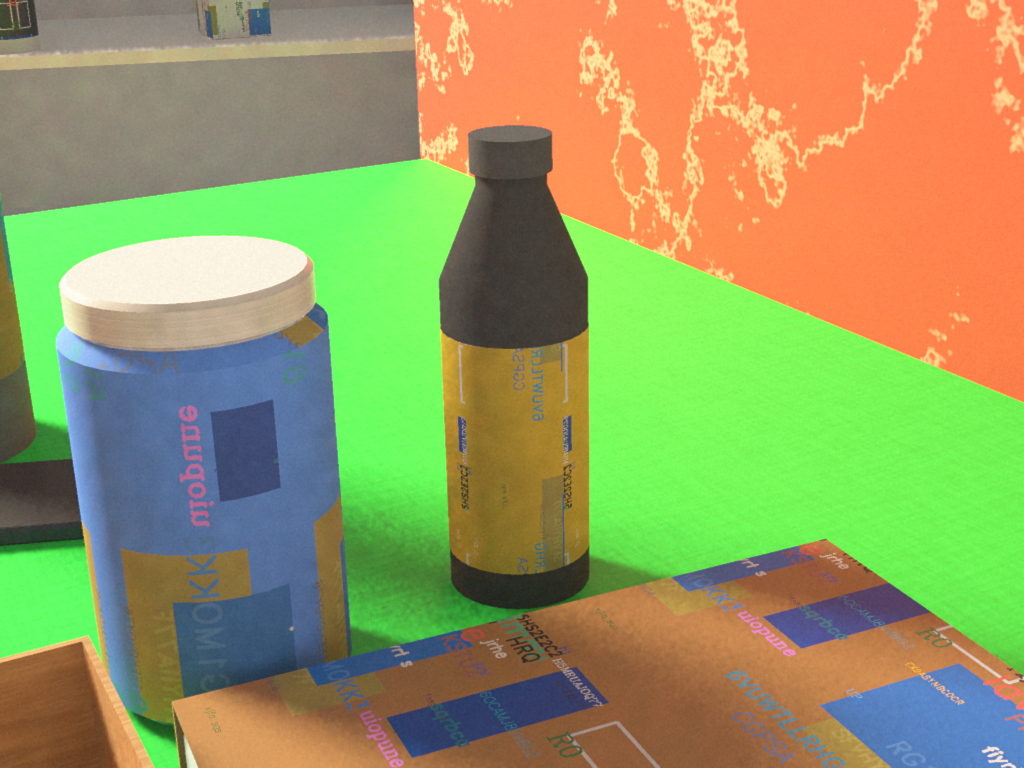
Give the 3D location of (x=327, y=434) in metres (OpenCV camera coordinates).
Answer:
(-0.060, 0.016, 0.471)

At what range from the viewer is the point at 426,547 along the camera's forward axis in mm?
598

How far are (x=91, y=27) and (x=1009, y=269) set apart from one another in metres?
1.281

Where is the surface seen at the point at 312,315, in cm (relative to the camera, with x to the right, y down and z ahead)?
(-6.4, -2.2, 46.3)

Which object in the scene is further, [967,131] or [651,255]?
[651,255]

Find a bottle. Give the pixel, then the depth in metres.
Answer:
(515, 382), 0.515 metres

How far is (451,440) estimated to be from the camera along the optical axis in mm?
539

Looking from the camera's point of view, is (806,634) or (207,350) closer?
(207,350)

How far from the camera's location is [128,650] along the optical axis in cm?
47.0

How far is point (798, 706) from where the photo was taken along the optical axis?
1.430ft

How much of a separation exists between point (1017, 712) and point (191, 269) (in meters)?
0.287

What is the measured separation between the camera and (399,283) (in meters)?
0.944

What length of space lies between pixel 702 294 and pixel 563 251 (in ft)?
1.334

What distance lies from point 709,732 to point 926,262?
0.418m

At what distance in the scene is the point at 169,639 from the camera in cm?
46.1

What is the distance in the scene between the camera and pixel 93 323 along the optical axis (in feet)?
1.420

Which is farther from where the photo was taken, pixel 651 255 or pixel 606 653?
pixel 651 255

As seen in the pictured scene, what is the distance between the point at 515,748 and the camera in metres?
0.419
